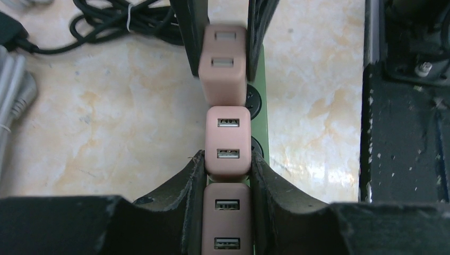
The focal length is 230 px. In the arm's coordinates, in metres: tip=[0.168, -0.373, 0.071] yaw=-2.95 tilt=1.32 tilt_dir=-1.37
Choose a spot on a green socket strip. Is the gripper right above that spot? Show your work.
Green socket strip: at (261, 122)
Where the gripper would land: (228, 157)
Error right in the picture ≈ 0.025 m
Error up in the picture ≈ 0.038 m
Picture right, in the arm's axes = (cos(yaw), sin(yaw)) = (cos(-2.95), sin(-2.95)) = (-0.982, -0.190)
Picture up, in the arm's axes = (-sin(yaw), cos(yaw)) = (0.190, -0.982)
Move = error right × picture right + error up × picture up = 0.025 × (-0.982, -0.190) + 0.038 × (0.190, -0.982) = (-0.017, -0.042) m
New position = tip + move = (0.168, -0.373) + (-0.017, -0.042) = (0.151, -0.415) m
Length of the move = √((-0.017)² + (-0.042)²) = 0.045 m
Lined up (within 0.02 m)? 0.045 ≥ 0.02, so no
